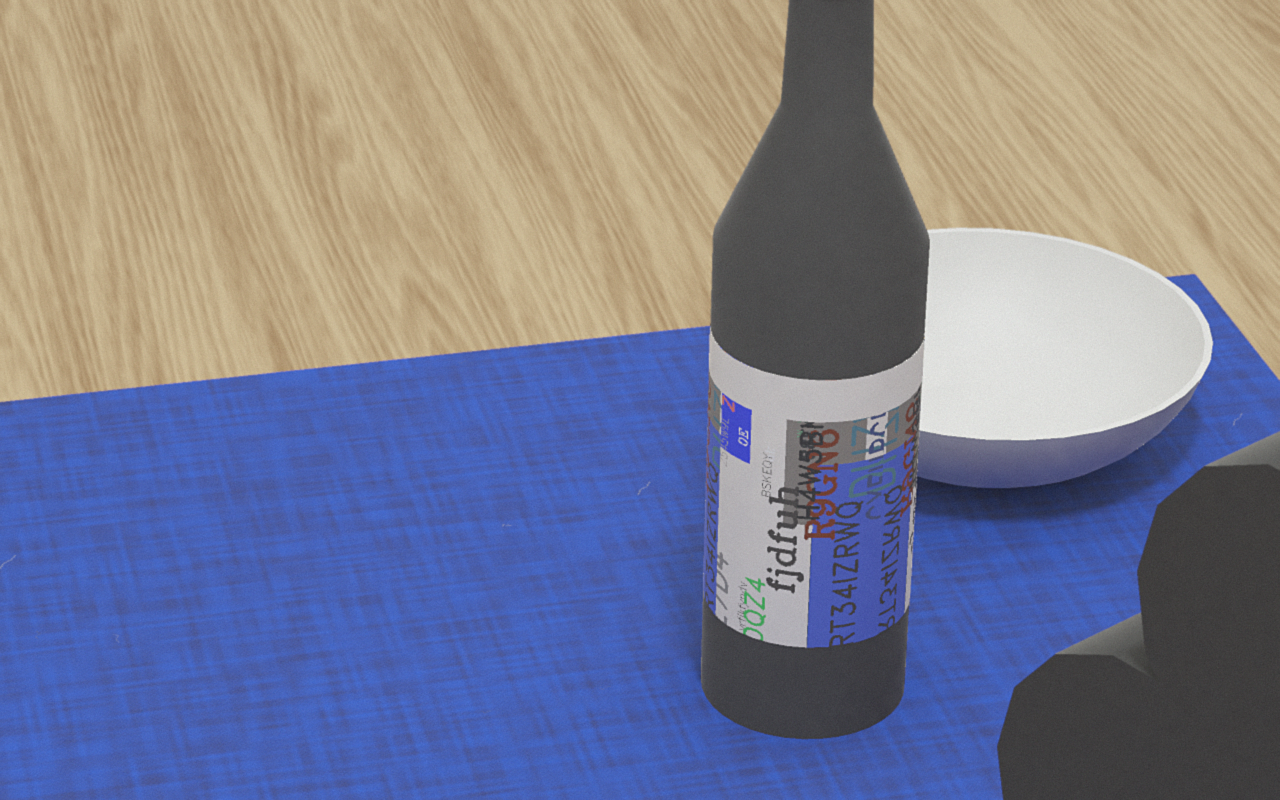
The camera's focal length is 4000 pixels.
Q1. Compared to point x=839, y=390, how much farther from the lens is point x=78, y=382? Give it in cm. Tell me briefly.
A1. 168 centimeters more distance.

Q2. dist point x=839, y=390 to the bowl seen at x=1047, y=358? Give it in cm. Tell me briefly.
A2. Around 32 centimeters.

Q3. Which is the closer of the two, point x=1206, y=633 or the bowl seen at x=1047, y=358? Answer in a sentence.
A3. The nearer one is point x=1206, y=633.

